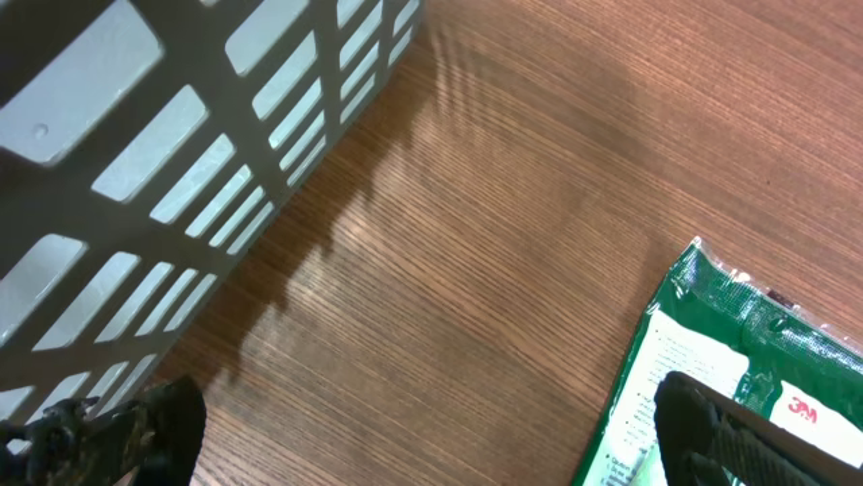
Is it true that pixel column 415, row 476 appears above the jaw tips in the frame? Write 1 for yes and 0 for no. 0
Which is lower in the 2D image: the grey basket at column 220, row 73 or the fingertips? the fingertips
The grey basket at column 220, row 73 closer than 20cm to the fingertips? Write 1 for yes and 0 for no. 1
